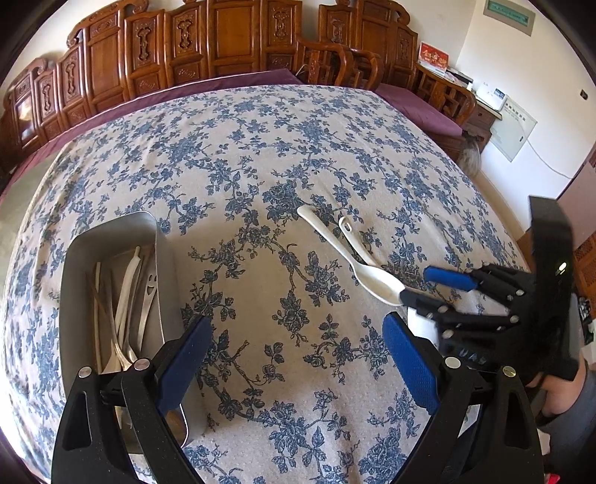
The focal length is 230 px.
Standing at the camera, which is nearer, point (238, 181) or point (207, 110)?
point (238, 181)

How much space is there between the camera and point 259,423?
0.15 m

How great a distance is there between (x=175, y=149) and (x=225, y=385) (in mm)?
356

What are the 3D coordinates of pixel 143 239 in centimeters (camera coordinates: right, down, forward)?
(-16.8, -1.5, 20.8)

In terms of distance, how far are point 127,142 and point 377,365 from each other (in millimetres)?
557

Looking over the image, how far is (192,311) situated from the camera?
194 millimetres

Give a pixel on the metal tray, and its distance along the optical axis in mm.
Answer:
(112, 238), 187 mm

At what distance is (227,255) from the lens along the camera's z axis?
0.752 feet

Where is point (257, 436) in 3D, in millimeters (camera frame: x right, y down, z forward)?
(-34, 152, 143)

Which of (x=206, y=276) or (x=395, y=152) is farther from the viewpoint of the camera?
(x=395, y=152)

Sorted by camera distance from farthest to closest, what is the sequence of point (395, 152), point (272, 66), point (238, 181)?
point (272, 66)
point (395, 152)
point (238, 181)

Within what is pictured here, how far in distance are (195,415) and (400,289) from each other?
214 mm

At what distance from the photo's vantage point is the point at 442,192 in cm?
33.6

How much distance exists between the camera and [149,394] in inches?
2.13

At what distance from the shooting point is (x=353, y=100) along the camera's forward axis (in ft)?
1.67

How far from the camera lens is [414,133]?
1.489 feet

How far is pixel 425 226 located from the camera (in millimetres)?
285

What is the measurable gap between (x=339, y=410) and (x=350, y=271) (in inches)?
5.44

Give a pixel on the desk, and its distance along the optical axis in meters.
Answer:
[261,167], 0.306 meters
